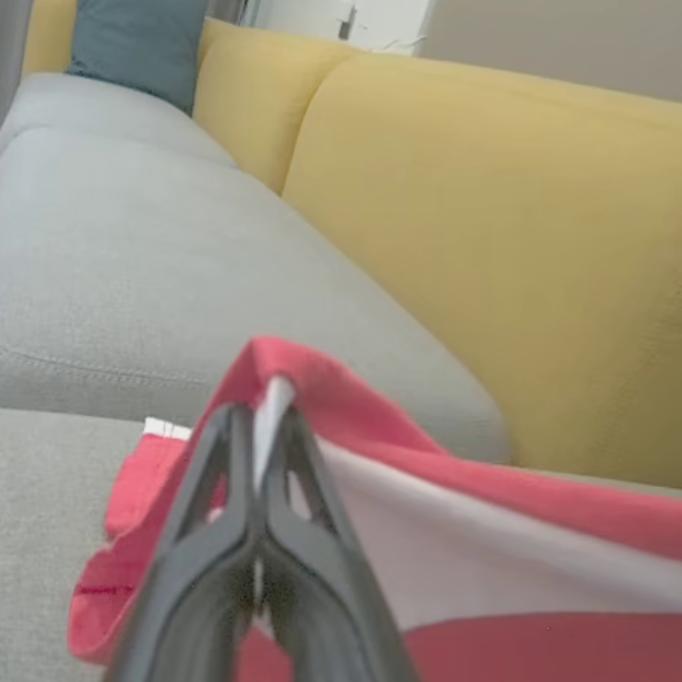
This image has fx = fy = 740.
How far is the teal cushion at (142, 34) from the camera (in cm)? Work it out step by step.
Physical size ≈ 44.1 cm
Endpoints: (76, 12), (197, 53)
Size in pixels = √((197 - 76)² + (53 - 12)²) = 128 px
Distance = focal length · physical size / size in pixels = 740 · 44.1 / 128 = 255.0 cm
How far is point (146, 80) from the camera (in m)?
2.613
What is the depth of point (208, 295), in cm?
73.7
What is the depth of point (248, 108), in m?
2.010
